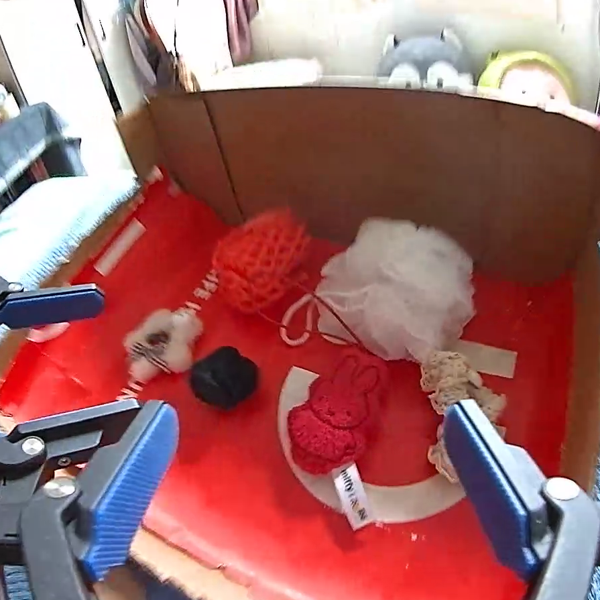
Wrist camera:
Teleop here, how wide is the red knitted toy at 332,422 so I can set the jaws?
about 3.8 centimetres

Work out how far the red knitted toy at 332,422 is from the camera's viewpoint.
about 20.3 centimetres

